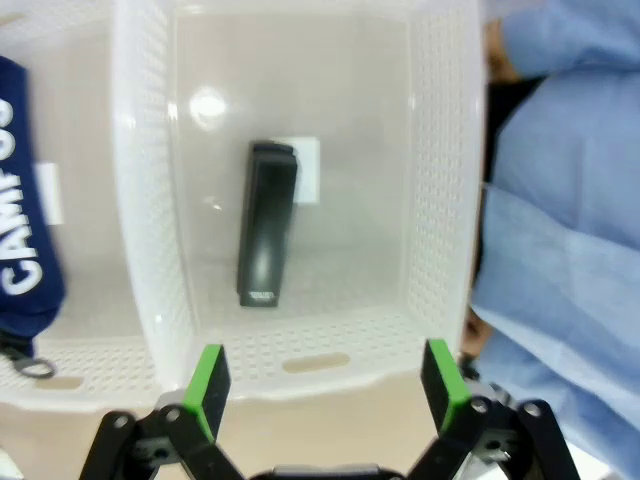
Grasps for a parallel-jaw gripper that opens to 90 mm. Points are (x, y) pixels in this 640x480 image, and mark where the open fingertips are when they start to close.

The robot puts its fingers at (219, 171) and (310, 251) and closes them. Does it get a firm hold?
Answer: Yes

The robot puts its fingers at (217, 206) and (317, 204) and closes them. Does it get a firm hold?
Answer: Yes

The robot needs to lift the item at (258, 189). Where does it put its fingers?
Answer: [[228, 225], [298, 231]]

